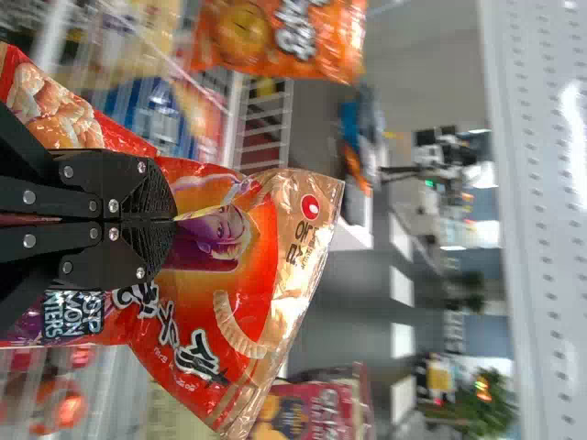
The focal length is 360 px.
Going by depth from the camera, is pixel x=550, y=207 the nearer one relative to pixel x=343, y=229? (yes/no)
yes
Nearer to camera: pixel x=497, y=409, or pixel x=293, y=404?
pixel x=293, y=404
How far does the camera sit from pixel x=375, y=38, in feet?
approximately 5.9 feet
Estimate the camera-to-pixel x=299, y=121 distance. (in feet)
approximately 4.0 feet
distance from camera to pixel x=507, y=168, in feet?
approximately 1.2 feet
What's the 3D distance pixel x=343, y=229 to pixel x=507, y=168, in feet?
approximately 4.7 feet
